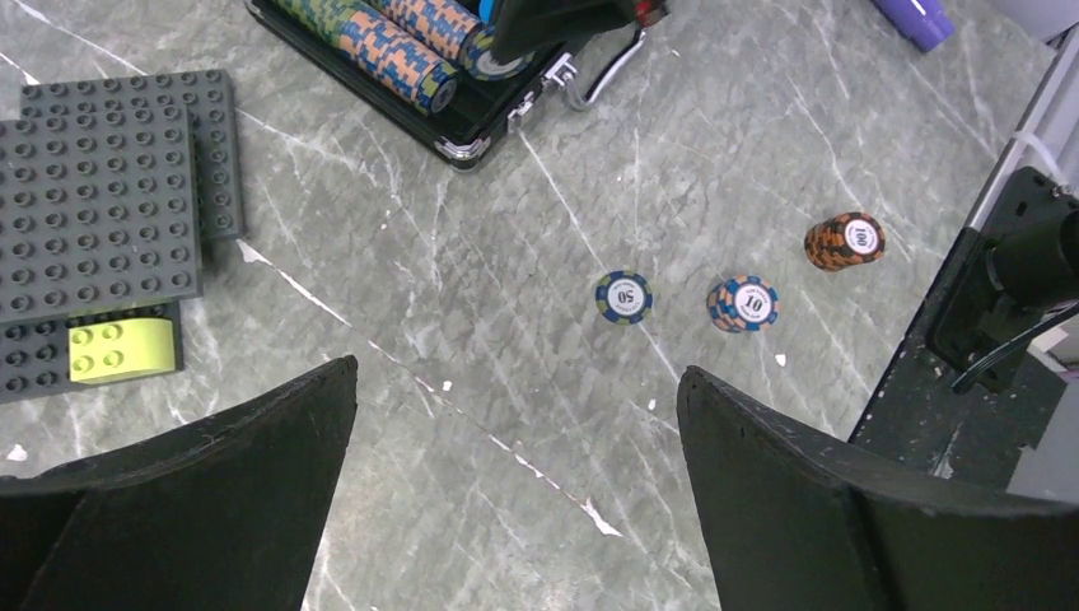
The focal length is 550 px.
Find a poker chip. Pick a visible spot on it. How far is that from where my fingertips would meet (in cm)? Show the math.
Where the fingertips would meet: pixel (515, 373), depth ≈ 14.9 cm
Poker chip: pixel (624, 293), depth ≈ 39.6 cm
Ahead = object depth − fingertip depth = 39.6 − 14.9 = 24.7 cm
Right of the fingertips ≈ 6.8 cm
Down from the fingertips ≈ -2.9 cm
Distance = √(ahead² + right² + down²) = √(24.7² + 6.8² + (-2.9)²) = 25.8 cm
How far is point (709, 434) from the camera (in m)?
0.121
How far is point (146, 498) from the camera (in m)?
0.069
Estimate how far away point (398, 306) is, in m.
0.379
